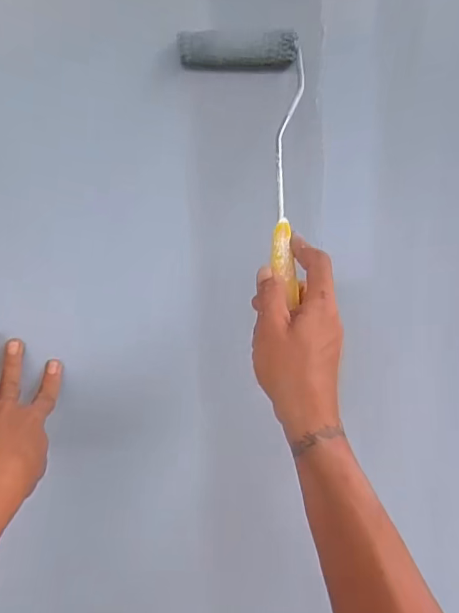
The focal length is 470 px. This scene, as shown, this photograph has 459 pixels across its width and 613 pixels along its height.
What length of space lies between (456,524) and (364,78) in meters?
0.552

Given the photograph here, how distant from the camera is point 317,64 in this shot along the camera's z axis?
1.490 feet

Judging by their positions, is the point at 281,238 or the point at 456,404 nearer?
the point at 281,238

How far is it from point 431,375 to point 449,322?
0.222 feet

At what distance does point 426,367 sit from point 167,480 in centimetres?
49.7

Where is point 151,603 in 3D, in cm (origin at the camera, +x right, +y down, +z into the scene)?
(-14.0, 53.7, 85.5)

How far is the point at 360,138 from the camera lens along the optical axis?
47.7 centimetres

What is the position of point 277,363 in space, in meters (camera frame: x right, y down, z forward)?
(0.033, 0.040, 0.329)

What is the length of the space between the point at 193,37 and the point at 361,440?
475mm

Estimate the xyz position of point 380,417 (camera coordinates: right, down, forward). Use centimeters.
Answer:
(18.4, 13.5, 57.4)

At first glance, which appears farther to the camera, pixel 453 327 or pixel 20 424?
pixel 453 327

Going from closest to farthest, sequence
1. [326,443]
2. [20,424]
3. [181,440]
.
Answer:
[326,443], [20,424], [181,440]

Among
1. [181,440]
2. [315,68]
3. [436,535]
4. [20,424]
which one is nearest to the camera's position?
[20,424]

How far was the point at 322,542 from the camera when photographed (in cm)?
30.9

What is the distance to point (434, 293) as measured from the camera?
54.2cm

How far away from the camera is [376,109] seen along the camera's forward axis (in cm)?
47.5

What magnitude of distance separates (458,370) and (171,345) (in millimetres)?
411

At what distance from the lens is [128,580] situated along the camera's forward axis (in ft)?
2.804

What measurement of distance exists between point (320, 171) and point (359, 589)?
1.200 feet

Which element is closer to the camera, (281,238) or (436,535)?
(281,238)

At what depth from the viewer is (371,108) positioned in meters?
0.473

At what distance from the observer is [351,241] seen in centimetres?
51.7

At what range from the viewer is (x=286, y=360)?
32.5 cm
